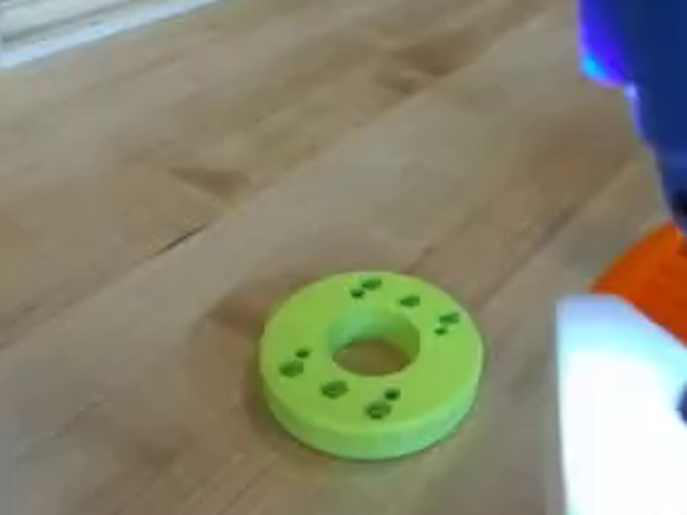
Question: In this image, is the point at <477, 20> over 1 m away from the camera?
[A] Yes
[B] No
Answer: [B]

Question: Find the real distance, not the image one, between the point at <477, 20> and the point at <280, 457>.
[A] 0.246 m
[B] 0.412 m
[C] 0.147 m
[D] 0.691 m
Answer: [B]

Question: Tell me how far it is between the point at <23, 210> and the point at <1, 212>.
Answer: 0.009 m

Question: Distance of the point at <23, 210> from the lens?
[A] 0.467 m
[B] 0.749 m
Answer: [A]

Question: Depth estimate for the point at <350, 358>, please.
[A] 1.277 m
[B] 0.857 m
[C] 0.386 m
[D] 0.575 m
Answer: [C]

